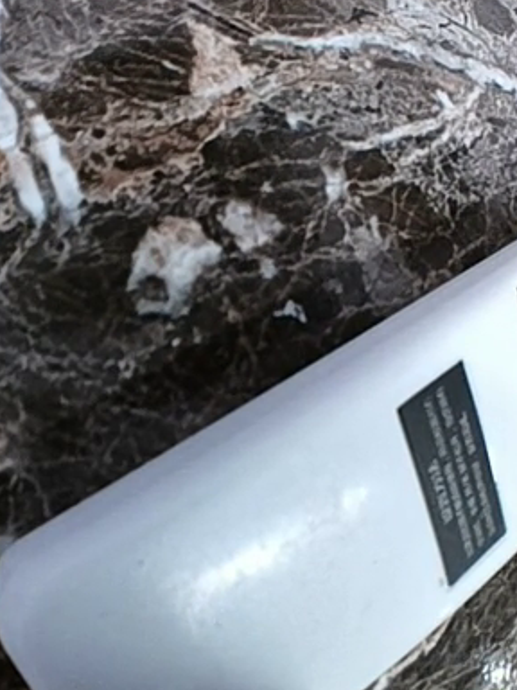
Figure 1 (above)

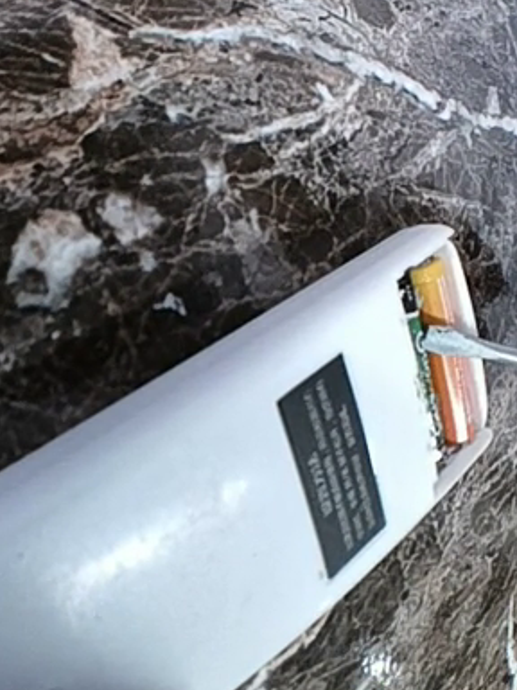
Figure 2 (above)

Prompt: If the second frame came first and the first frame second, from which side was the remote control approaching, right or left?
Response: left

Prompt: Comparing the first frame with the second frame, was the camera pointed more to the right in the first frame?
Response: no

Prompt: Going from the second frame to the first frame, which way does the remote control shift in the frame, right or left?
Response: right

